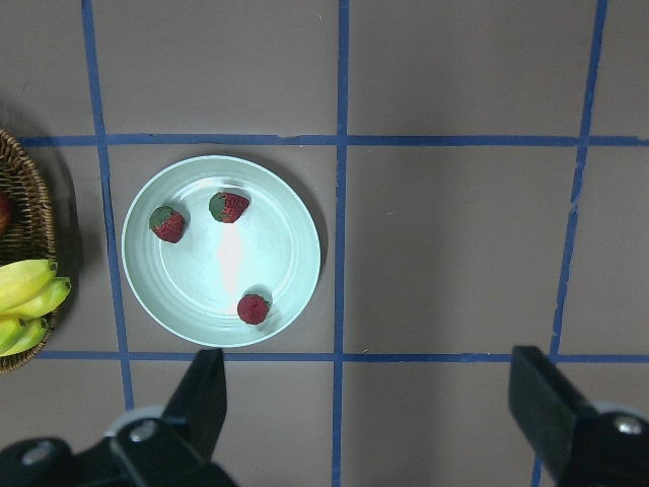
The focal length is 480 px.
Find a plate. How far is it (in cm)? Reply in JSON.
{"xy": [194, 284], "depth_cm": 49.7}
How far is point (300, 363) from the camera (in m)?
0.529
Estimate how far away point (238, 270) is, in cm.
49.4
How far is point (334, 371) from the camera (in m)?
0.531
